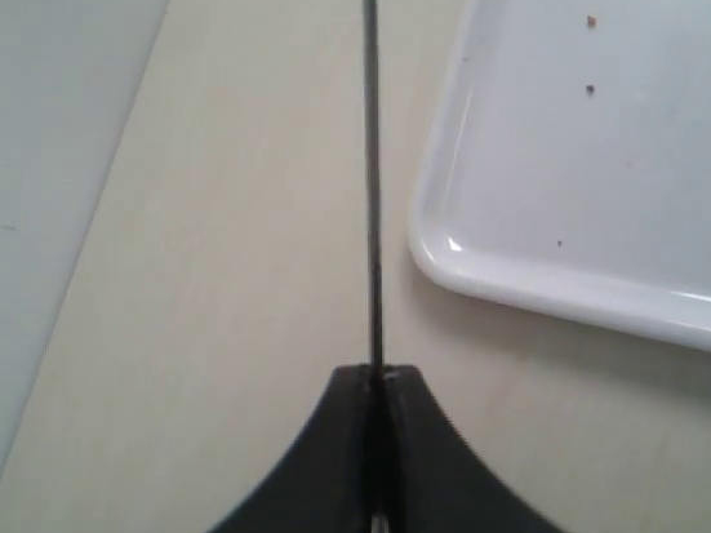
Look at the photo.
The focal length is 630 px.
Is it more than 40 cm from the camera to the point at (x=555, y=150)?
no
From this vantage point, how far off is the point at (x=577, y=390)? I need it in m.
0.215 m
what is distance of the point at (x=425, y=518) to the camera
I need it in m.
0.071 m
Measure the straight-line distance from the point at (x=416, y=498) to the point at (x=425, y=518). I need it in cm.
0.4 cm
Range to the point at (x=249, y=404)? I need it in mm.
291 mm
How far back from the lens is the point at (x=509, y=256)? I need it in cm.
23.8 cm
